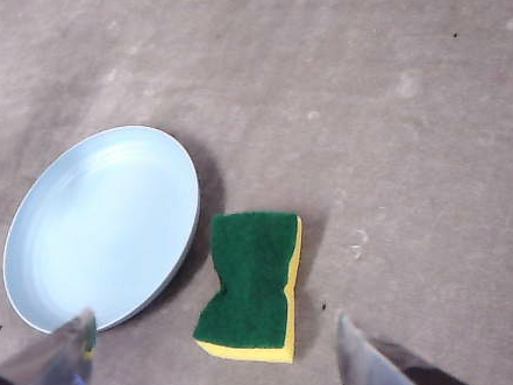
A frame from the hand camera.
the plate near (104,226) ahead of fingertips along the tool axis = 33 cm
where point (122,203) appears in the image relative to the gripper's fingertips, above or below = above
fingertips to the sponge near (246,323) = 22 cm
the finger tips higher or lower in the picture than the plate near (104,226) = lower
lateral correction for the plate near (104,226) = left
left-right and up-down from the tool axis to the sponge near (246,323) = right by 2 cm, down by 11 cm
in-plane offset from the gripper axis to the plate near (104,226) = left by 10 cm, down by 10 cm
